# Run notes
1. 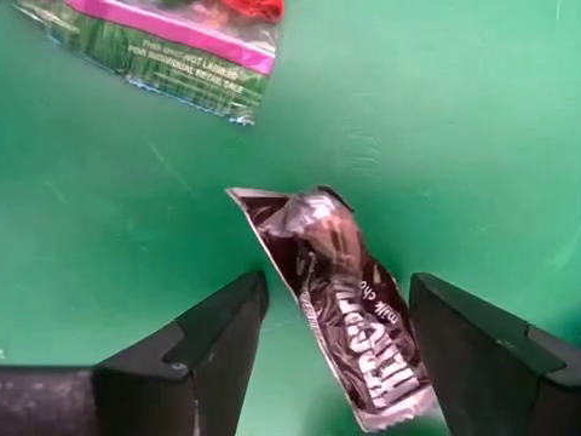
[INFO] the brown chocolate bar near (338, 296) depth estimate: 4 inches
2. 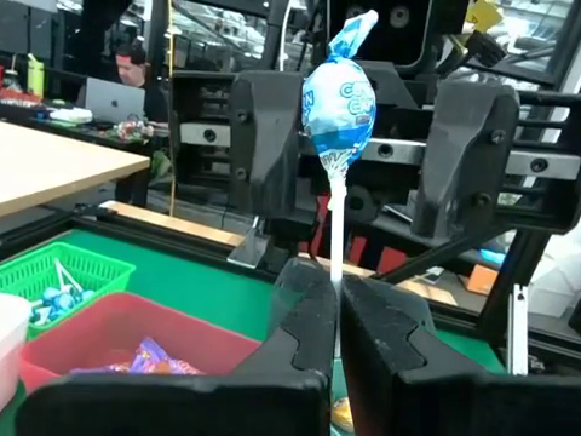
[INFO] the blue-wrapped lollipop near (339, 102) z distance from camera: 4 inches
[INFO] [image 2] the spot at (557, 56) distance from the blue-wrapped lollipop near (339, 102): 143 inches
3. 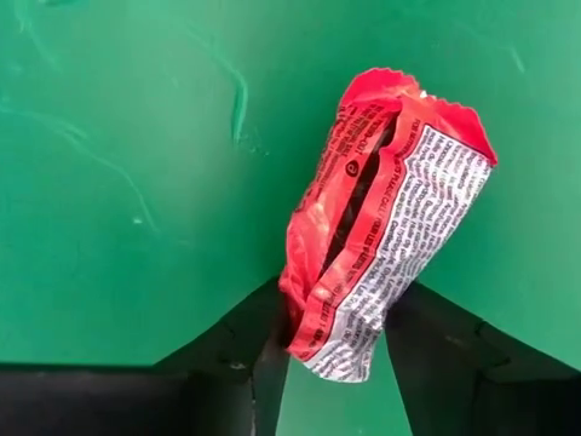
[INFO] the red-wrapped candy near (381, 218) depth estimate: 3 inches
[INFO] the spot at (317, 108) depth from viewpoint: 4 inches
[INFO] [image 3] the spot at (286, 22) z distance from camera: 4 inches
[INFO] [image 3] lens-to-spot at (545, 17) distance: 4 inches
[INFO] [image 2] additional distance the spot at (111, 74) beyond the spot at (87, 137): 52 inches
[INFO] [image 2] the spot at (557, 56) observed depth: 114 inches
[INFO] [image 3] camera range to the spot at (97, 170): 4 inches
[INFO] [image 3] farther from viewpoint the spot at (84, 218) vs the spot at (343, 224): The spot at (84, 218)
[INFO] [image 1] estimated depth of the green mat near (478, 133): 4 inches
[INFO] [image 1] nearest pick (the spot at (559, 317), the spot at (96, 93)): The spot at (96, 93)
